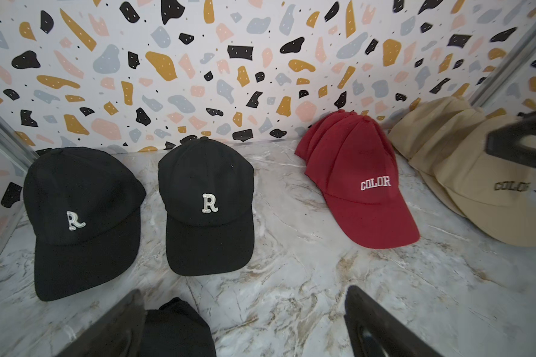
**If you widened the canvas to add room next to the black cap at pixel (84, 195) on the side away from the red cap at pixel (352, 165), which edge would you extend, right or left?
a: right b: left**
b: left

**To get the red cap at pixel (352, 165) out of the picture by the shortest sideways route, do I slide it right or left?
a: left b: right**
b: right

**If arms enter from the left and right edges of the photo and the nearer arm always does the grasp, should the left arm take the black cap at pixel (84, 195)?
a: yes b: no**
a: yes

